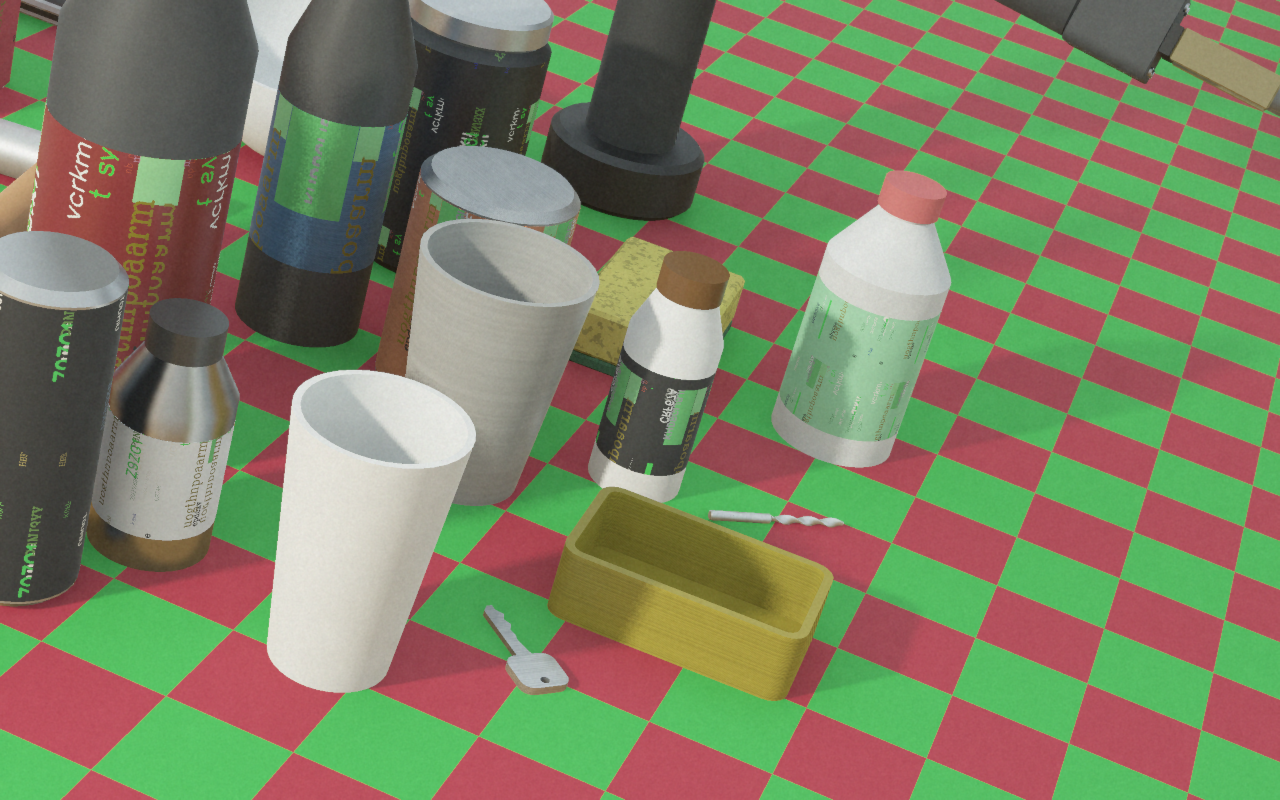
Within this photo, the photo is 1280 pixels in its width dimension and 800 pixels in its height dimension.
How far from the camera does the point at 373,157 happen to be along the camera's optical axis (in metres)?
1.055

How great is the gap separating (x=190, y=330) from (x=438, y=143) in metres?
0.300

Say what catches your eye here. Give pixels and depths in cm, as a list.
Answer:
- key (525, 662): 91.0 cm

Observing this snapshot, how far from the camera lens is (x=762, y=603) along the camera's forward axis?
3.249 feet

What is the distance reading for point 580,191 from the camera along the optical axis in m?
1.315

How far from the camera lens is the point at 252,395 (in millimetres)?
1042

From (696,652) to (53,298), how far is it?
29.7 centimetres

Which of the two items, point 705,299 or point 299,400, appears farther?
point 705,299

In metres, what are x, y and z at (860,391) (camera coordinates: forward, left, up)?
(1.109, -0.105, 0.004)

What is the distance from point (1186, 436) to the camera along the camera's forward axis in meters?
1.262

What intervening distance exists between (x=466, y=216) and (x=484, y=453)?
0.107m

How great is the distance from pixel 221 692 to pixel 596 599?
6.51 inches

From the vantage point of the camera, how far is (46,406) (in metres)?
0.818

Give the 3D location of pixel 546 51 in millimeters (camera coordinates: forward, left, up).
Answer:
(1156, 47, 174)

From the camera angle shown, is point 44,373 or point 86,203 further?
point 86,203

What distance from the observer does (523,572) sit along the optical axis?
973 millimetres

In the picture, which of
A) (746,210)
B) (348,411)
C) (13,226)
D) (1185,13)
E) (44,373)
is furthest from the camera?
(746,210)

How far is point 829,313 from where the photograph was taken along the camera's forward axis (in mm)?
1103
